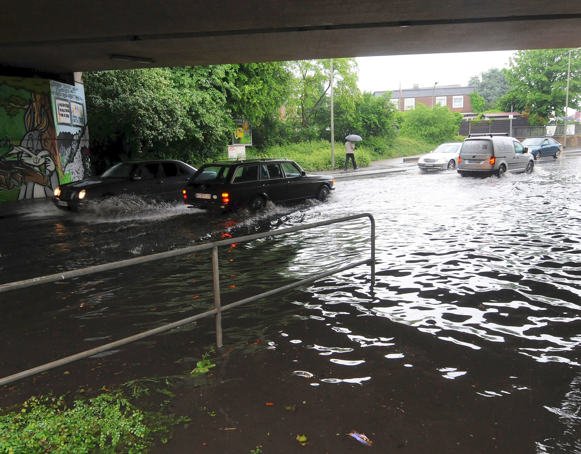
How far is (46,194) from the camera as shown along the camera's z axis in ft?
56.1

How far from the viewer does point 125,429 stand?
3.20m

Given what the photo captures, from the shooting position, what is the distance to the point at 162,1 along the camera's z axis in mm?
9109

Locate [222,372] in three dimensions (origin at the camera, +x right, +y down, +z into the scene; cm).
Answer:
(-57, 123, 409)

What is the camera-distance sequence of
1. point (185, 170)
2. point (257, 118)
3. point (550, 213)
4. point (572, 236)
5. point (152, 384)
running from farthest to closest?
point (257, 118)
point (185, 170)
point (550, 213)
point (572, 236)
point (152, 384)

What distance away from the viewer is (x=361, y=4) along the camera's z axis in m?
9.70

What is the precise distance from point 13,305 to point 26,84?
12883mm

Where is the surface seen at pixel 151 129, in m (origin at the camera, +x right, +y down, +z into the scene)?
(-5.89, -4.14, 20.52)

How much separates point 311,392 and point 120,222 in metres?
9.39

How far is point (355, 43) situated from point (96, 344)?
11300mm

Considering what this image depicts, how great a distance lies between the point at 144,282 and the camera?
6.96 meters

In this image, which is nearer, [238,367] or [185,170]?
[238,367]

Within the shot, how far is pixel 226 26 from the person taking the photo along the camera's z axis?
36.5 feet

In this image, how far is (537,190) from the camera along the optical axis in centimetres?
1667

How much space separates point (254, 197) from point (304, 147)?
24.4 metres

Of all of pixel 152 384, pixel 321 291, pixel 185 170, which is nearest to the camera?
pixel 152 384

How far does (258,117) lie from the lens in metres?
30.3

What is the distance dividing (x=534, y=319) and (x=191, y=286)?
14.0 feet

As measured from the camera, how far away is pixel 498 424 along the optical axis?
3.31 metres

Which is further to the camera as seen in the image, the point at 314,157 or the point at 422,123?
the point at 422,123

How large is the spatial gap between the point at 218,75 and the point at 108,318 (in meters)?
21.8

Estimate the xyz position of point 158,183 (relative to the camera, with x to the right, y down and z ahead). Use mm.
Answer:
(-3729, -1241, 13641)

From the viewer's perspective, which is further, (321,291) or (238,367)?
(321,291)
